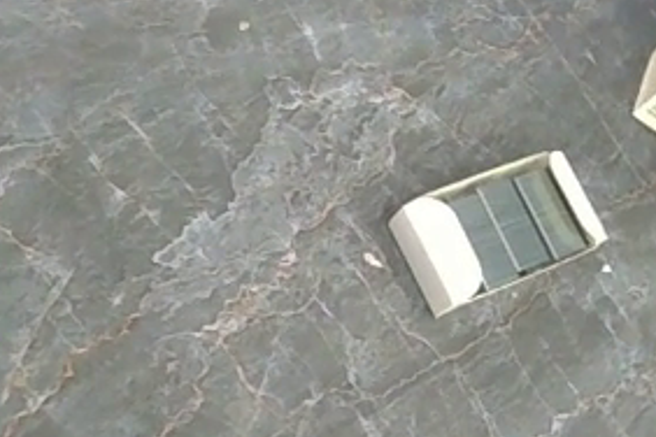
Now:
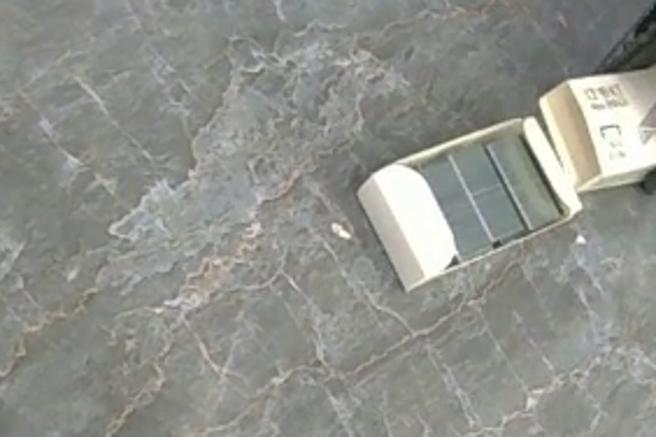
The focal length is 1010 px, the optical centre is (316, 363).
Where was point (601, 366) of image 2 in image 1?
[626, 391]
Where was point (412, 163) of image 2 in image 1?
[442, 195]
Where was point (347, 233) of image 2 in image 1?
[379, 262]
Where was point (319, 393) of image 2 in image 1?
[350, 415]
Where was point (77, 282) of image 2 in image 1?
[122, 307]
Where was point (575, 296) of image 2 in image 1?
[601, 323]
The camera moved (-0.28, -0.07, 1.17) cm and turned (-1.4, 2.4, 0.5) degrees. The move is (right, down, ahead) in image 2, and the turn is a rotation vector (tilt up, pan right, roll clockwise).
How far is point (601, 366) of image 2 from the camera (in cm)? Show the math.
Match in image 1: (626, 391)
Lens distortion: small
With the camera's turn undone = (626, 391) rotated by (1.4, -2.4, -0.5) degrees = (580, 364)
Disparity in x = 580 - 601 = -21 px
Pixels from centre = 580 - 316 = 264 px
Depth = (focal length * move right - pixels from centre * move ahead) / disparity = (1010 * (-0.28) - 264 * 1.17) / (-21) = (-282.8 - 308.88) / (-21) = -591.68 / (-21) = 28.2 cm
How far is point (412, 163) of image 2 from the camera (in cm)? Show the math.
Match in image 1: (442, 195)
Lens distortion: small
With the camera's turn undone = (442, 195) rotated by (1.4, -2.4, -0.5) degrees = (398, 169)
Disparity in x = 398 - 412 = -14 px
Pixels from centre = 398 - 316 = 82 px
Depth = (focal length * move right - pixels from centre * move ahead) / disparity = (1010 * (-0.28) - 82 * 1.17) / (-14) = (-282.8 - 95.94) / (-14) = -378.74 / (-14) = 27.1 cm
